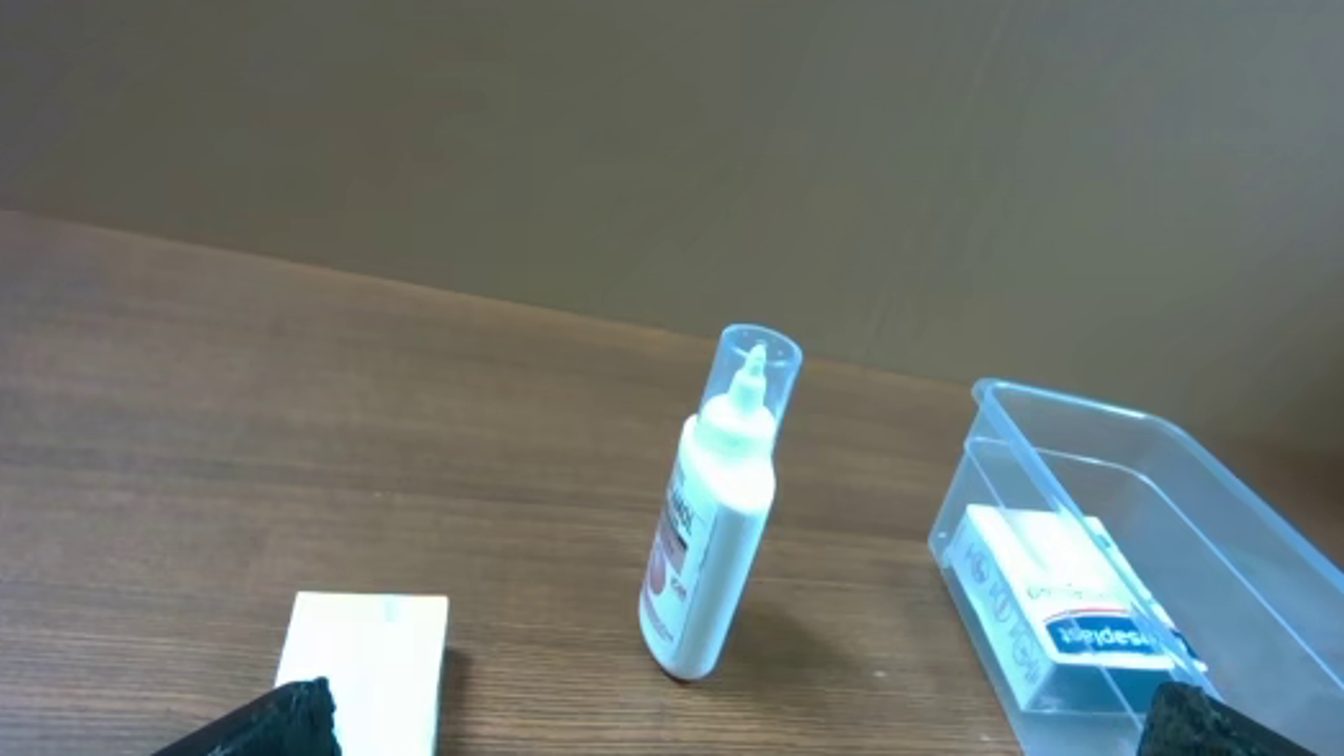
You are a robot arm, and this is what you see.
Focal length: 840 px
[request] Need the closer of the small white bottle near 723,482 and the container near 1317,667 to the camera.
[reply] small white bottle
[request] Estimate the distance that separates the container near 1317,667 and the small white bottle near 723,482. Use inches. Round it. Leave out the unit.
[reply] 11
